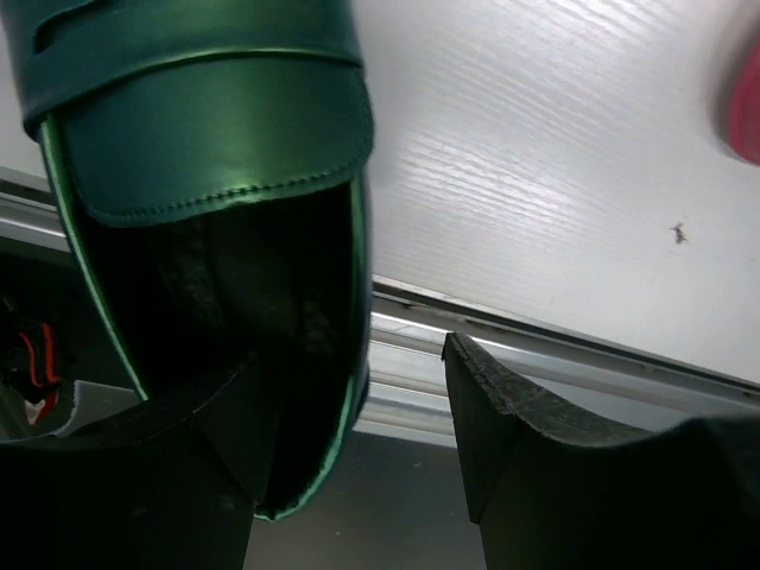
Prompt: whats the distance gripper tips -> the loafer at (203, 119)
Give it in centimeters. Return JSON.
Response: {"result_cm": 8.0}

